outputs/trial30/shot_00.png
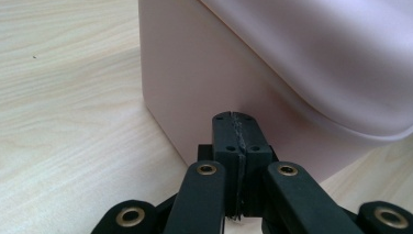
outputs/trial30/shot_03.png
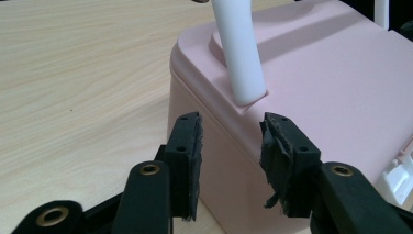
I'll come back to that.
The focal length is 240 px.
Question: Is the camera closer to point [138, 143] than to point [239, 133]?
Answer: no

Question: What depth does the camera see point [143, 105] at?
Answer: 30.9 centimeters

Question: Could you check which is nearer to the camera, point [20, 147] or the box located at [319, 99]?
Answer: the box located at [319, 99]

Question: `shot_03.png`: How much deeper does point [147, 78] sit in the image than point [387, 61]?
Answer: 15.1 centimeters

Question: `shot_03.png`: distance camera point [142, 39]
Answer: 39.3 centimeters

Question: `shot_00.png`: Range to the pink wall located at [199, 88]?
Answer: 13.0 centimeters

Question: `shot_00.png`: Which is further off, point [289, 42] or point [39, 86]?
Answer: point [39, 86]

